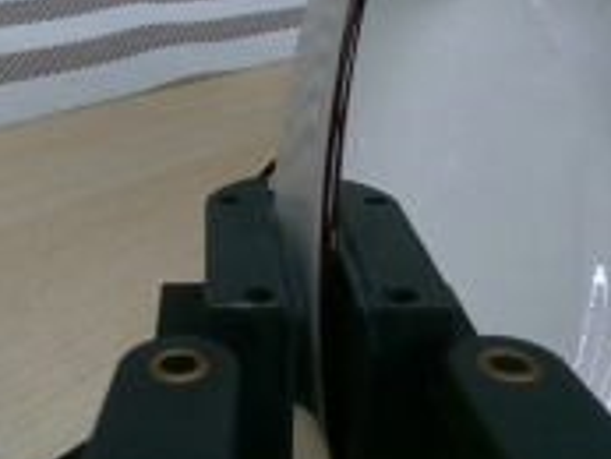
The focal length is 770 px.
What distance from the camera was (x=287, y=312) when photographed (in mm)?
78

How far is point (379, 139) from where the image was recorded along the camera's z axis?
0.538ft

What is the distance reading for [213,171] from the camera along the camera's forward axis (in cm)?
23.3

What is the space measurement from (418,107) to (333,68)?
83 mm

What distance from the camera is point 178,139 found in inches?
9.22

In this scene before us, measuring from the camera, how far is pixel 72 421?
161 mm

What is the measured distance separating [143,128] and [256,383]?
0.538 ft

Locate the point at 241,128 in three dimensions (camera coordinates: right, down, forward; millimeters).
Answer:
(-21, -33, 253)

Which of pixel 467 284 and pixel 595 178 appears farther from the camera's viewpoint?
pixel 595 178

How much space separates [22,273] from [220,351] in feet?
0.395

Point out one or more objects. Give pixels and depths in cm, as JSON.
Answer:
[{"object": "plate", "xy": [549, 125], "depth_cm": 19.6}]

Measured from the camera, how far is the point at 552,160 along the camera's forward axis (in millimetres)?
198

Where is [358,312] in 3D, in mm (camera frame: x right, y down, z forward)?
(5, 8, 78)

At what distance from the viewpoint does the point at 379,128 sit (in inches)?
6.44

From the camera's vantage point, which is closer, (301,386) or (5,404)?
(301,386)

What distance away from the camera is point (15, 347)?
0.165 meters

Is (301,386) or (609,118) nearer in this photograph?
(301,386)

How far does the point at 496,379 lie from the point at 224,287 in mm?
28
